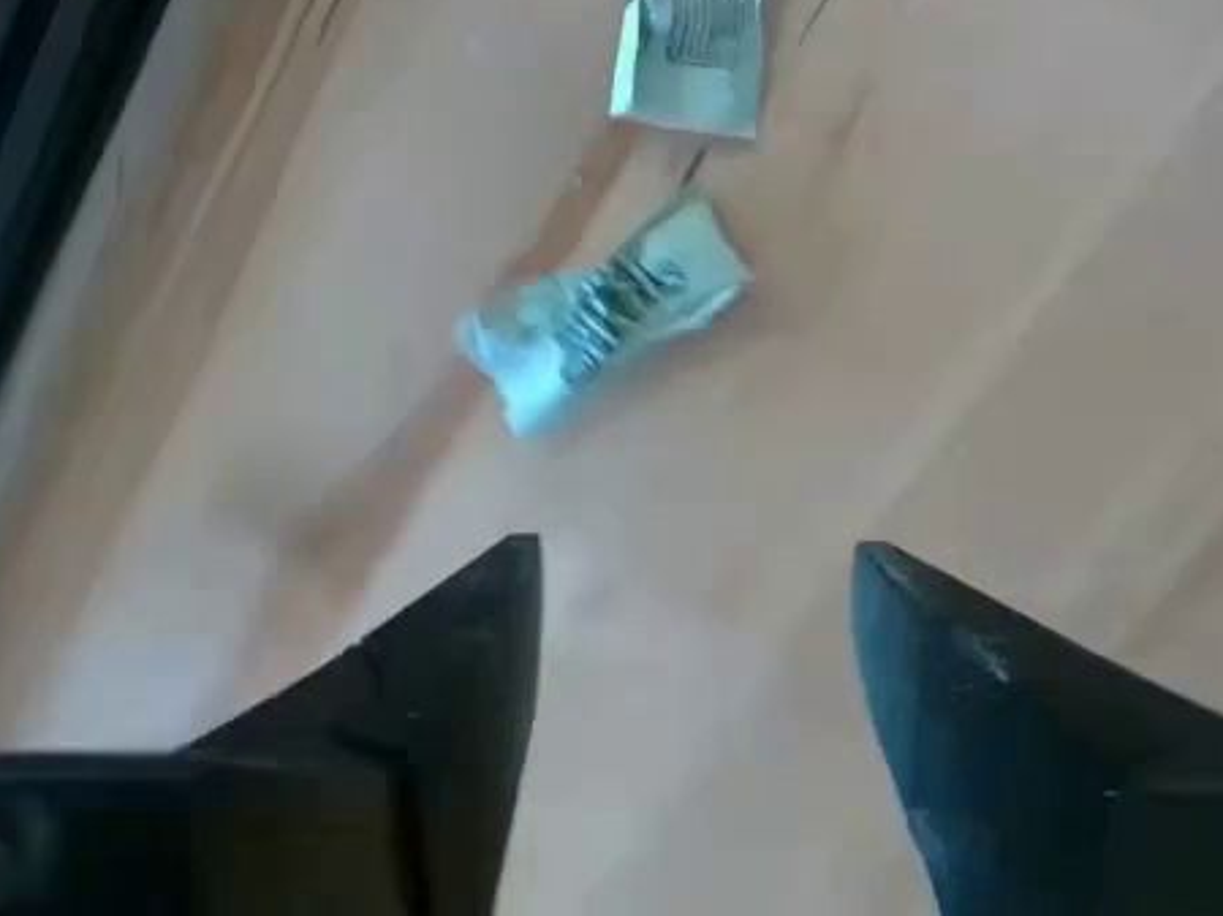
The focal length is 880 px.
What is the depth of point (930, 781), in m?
0.084
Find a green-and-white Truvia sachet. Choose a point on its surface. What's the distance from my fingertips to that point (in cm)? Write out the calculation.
Where the fingertips would meet: pixel (713, 589), depth ≈ 11.0 cm
Green-and-white Truvia sachet: pixel (688, 69), depth ≈ 17.1 cm
Forward = object depth − fingertip depth = 17.1 − 11.0 = 6.1 cm
Right of the fingertips ≈ 0.1 cm
Down from the fingertips ≈ -9.0 cm
Distance = √(forward² + right² + down²) = √(6.1² + 0.1² + (-9.0)²) = 10.9 cm
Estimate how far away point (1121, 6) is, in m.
0.166
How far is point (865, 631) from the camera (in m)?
0.101
